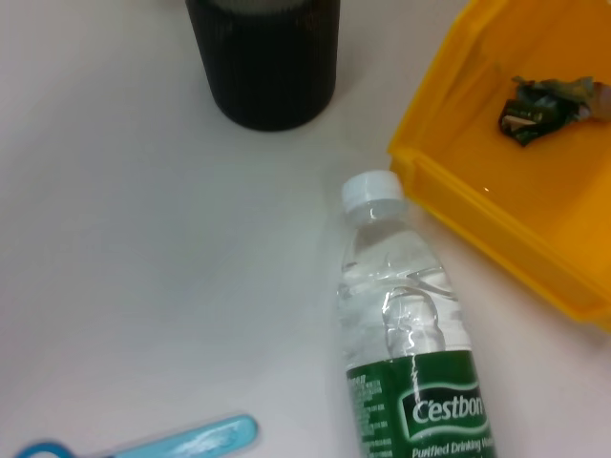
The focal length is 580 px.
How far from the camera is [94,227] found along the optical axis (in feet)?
1.071

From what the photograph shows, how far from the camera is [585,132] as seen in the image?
346 millimetres

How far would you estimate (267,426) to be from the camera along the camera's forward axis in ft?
0.953

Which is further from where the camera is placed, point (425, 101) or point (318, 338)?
point (318, 338)

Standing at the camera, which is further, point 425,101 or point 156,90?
point 156,90

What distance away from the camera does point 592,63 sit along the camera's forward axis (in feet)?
1.197

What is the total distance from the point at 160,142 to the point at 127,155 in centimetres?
2.1

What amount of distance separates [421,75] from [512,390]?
19.4 cm

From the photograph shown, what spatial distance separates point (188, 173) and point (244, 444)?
0.505 feet

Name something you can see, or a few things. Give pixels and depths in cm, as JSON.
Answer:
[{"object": "pen holder", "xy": [263, 57], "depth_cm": 28.7}, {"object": "bottle", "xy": [410, 343], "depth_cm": 25.6}, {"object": "trash can", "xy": [535, 200], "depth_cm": 33.1}]

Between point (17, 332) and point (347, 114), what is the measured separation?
0.221 m

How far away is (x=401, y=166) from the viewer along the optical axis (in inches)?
11.12

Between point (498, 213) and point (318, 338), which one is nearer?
point (498, 213)

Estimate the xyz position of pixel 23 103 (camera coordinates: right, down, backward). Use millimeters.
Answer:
(-175, -77, -354)

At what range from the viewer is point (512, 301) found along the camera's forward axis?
1.029 feet

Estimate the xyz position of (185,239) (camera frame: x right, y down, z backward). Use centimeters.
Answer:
(-7.1, 0.5, -32.5)

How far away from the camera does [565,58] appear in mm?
366

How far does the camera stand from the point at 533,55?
1.202 feet
